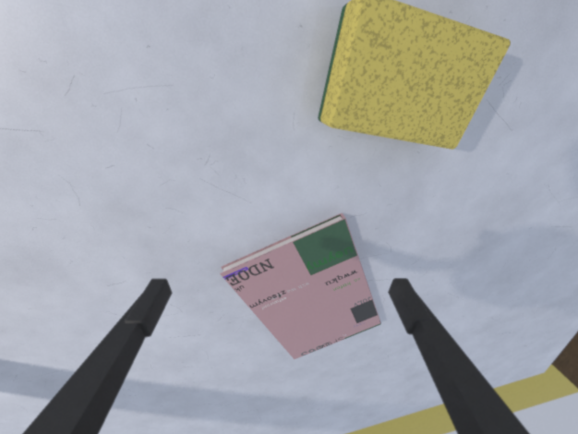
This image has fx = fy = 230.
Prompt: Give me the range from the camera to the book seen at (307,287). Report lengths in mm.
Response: 227

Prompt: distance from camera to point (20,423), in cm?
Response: 28.2

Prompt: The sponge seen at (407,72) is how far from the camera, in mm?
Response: 127

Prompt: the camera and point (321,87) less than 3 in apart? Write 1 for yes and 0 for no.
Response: 0

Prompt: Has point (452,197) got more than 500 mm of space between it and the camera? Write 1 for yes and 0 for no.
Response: 0

